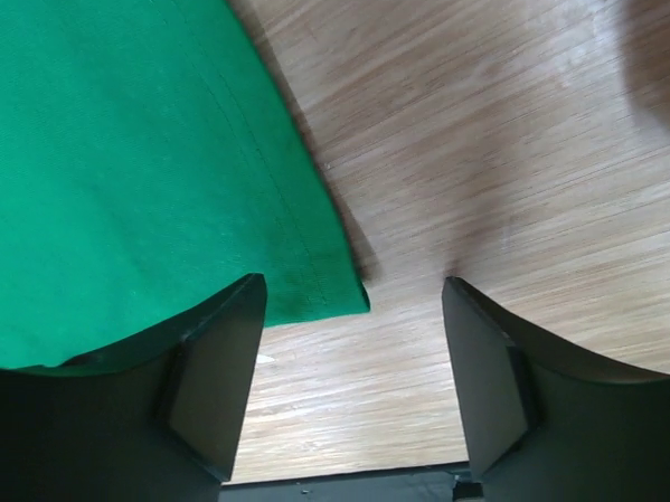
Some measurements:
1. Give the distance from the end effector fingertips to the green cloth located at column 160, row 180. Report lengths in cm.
The green cloth located at column 160, row 180 is 7.5 centimetres away.
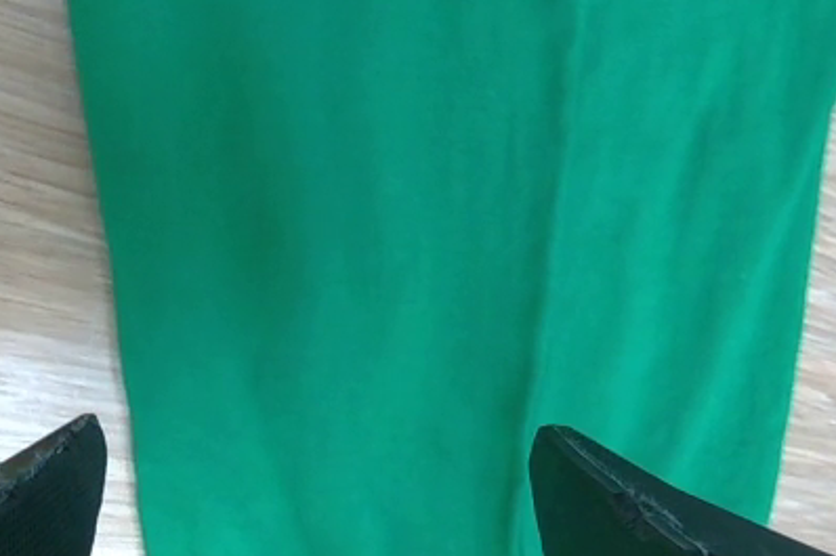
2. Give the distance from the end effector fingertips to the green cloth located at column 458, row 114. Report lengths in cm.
The green cloth located at column 458, row 114 is 8.9 centimetres away.
